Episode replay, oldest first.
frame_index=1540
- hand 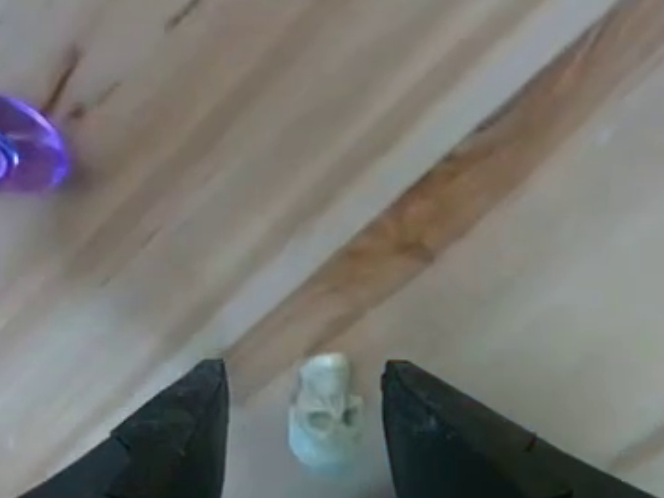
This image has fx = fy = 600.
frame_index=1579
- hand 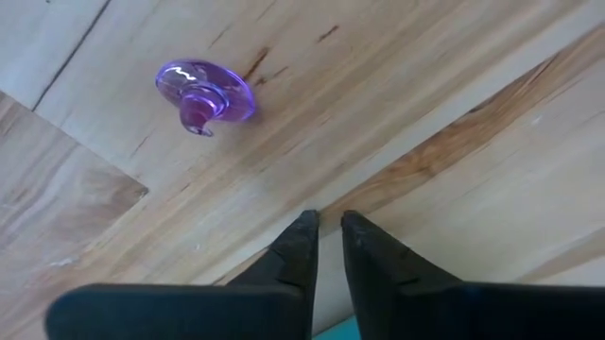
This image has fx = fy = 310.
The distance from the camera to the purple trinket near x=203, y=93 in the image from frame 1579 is 0.072 metres.
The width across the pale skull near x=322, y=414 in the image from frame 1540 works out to 0.016 metres.
